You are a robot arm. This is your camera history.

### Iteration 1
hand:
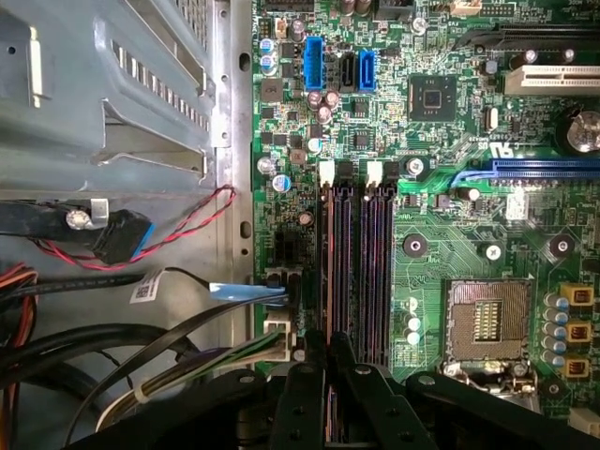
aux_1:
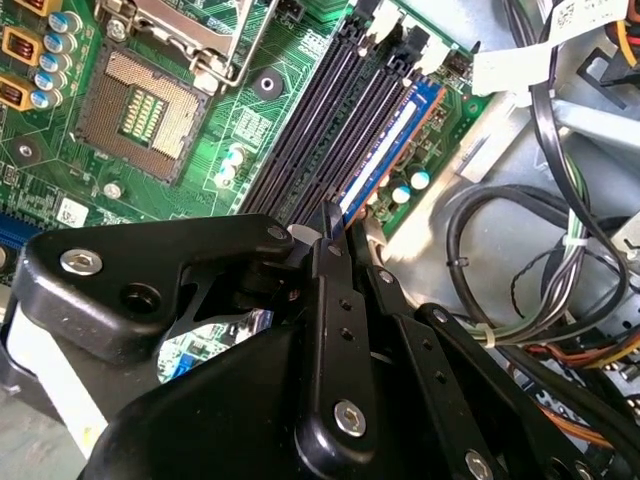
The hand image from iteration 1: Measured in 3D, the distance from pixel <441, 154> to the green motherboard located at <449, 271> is 2.3 inches.
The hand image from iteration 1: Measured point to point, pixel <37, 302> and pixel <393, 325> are 7.2 inches apart.

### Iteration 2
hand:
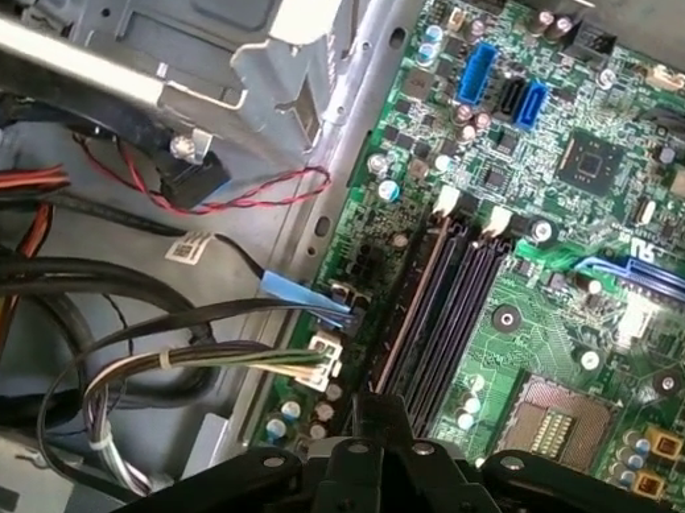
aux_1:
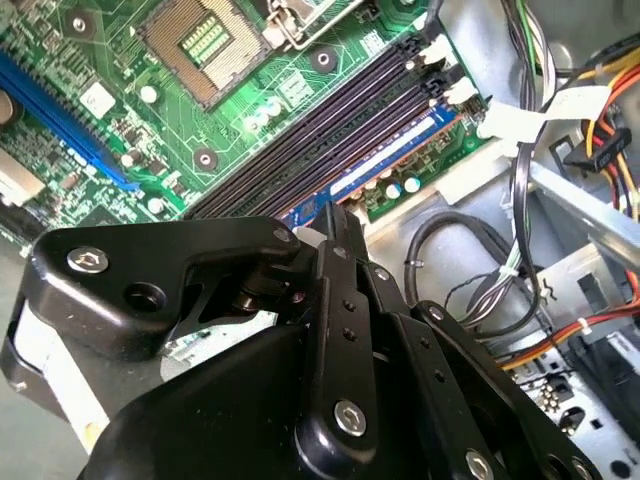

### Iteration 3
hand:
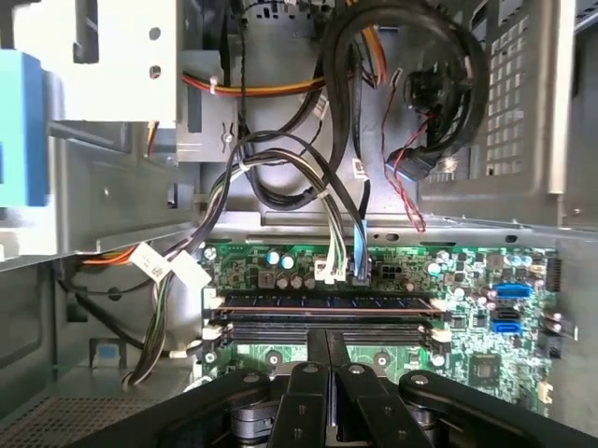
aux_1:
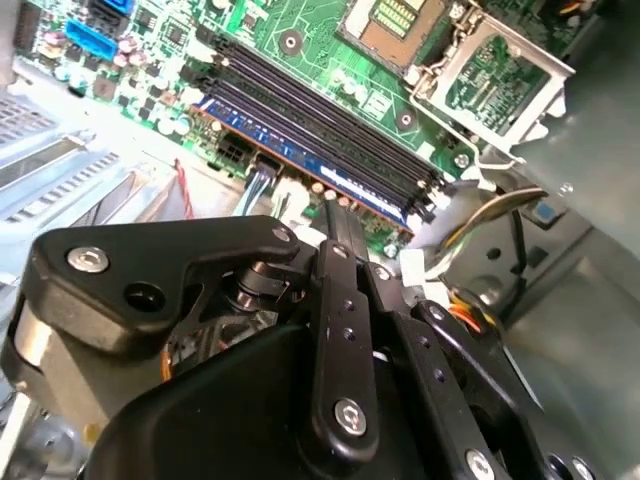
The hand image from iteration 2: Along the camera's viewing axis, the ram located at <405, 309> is 8.0 inches out.
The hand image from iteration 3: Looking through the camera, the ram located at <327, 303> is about 9.1 inches away.
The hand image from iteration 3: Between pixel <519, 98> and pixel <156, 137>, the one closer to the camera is pixel <519, 98>.
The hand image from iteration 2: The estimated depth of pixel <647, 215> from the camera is 8.2 inches.
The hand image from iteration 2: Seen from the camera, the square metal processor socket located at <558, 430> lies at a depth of 8.7 inches.
